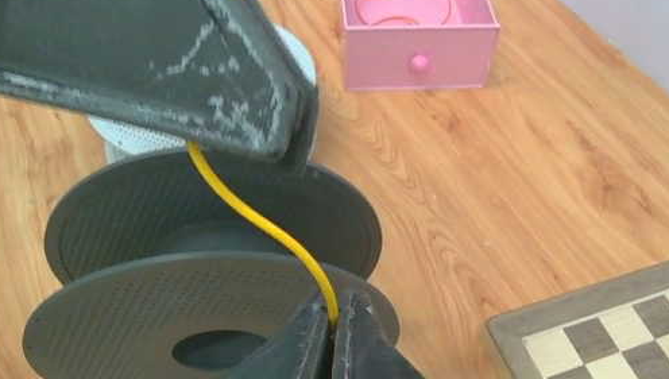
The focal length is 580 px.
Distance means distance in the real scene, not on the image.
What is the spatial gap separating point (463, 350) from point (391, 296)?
6.9 centimetres

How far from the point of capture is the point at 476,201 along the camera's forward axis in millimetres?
518

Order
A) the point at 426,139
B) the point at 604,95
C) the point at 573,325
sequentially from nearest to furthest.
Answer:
the point at 573,325, the point at 426,139, the point at 604,95

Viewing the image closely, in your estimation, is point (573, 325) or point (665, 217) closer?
point (573, 325)

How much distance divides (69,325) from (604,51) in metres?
0.622

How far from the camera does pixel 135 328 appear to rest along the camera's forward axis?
28.0 centimetres

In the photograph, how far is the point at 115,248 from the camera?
33.5 cm

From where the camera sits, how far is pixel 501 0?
72.1 cm

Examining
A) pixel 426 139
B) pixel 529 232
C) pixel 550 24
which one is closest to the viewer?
pixel 529 232

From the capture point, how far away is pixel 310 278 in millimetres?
265

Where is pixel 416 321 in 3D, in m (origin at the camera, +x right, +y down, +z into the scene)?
(0.064, 0.103, 0.440)

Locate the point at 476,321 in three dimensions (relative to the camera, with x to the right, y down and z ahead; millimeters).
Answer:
(111, 103, 441)

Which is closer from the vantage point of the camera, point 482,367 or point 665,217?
point 482,367

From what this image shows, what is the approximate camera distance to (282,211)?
0.325 meters

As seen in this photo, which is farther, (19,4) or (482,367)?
(482,367)

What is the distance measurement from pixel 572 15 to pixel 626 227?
31.8 cm

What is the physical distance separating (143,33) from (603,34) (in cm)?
69.3

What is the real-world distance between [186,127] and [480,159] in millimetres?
484

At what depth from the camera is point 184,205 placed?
31.1cm

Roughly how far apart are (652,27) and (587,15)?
9.2 cm

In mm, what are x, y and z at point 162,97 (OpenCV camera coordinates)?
(-28, -15, 96)

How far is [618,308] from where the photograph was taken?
421 mm

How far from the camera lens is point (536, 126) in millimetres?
581
